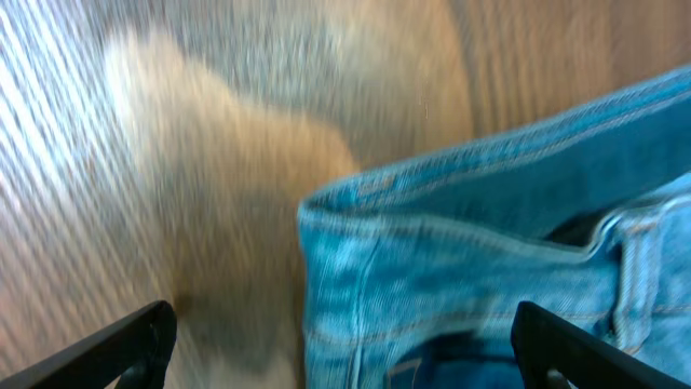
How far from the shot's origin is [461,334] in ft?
0.383

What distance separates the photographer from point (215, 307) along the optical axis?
0.104 m

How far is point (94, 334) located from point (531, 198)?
0.125 metres

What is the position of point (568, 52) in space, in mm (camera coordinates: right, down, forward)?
(74, -48, 116)

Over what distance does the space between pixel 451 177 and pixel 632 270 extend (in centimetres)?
8.1

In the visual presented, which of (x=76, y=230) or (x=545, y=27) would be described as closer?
(x=76, y=230)

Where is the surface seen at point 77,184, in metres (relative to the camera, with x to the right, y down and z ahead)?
(-0.069, -0.003, 0.089)

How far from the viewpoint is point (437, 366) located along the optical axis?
117 mm

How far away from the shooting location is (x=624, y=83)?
123mm

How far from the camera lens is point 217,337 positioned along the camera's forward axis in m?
0.106

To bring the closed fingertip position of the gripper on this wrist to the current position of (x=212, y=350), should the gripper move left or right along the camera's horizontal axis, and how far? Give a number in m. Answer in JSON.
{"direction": "left", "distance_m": 0.040}

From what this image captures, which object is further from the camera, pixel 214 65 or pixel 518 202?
pixel 518 202

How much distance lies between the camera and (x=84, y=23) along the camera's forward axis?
8.3 centimetres

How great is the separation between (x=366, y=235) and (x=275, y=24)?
0.063 meters

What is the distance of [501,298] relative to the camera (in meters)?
0.118

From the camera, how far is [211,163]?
9.6cm

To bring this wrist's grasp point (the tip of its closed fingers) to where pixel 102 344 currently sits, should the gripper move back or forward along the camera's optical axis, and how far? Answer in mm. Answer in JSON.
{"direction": "back", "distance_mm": 27}

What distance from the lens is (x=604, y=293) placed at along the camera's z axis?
0.127 meters

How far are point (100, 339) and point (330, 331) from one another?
59 mm

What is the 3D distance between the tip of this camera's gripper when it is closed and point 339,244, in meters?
0.020

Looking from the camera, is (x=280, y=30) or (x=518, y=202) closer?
(x=280, y=30)

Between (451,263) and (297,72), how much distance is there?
7.4cm

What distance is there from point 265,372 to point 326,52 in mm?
100

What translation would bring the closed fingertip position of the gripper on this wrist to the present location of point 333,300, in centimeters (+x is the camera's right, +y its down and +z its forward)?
(-0.3, -0.2, 0.8)

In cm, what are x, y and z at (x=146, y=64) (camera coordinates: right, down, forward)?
(-5.1, -3.3, 8.8)
